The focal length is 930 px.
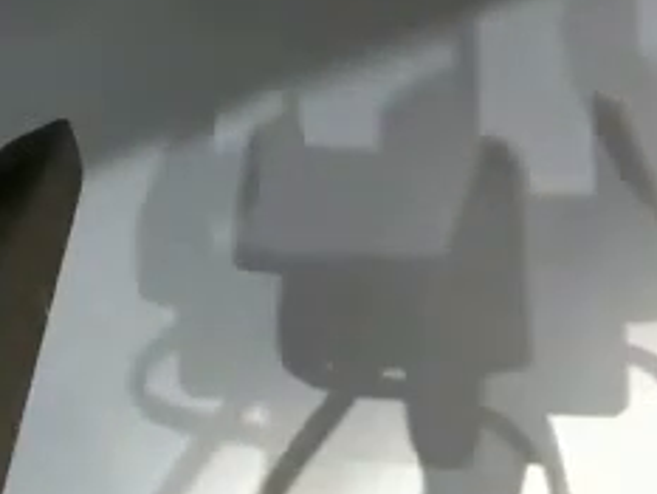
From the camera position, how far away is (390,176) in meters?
0.25

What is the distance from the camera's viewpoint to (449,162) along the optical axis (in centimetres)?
25.0

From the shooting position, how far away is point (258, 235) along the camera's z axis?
255 millimetres

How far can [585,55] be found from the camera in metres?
0.25

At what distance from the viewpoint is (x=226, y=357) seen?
25.1 centimetres

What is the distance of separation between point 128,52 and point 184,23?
1.8 centimetres

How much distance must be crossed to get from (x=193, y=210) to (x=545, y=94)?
10.1 cm

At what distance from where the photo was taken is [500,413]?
238mm

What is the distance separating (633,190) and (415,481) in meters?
0.09

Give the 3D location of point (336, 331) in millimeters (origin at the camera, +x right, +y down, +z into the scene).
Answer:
(3, 22, 248)

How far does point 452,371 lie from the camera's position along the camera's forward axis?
24.1 centimetres

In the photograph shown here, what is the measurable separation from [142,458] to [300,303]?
2.26 inches

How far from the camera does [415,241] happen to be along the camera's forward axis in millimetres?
248

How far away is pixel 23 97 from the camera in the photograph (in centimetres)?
27.4

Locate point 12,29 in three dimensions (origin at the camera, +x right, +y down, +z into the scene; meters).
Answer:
(-0.092, -0.064, 0.277)

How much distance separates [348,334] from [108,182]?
0.263 feet

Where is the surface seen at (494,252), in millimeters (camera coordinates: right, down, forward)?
(44, 1, 244)

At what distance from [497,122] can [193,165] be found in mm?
84
